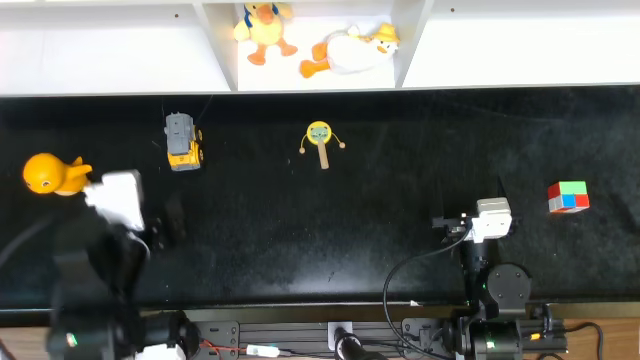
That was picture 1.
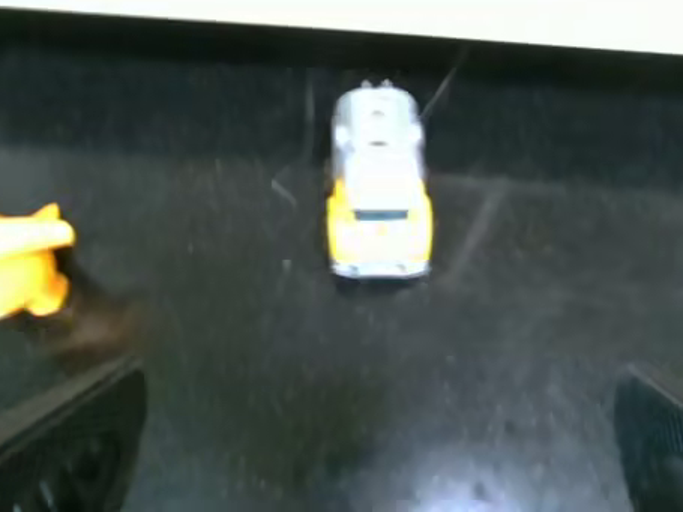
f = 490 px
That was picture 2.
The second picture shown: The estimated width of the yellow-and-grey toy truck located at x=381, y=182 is 5.2 cm.
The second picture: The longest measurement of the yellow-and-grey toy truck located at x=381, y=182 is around 11.2 cm.
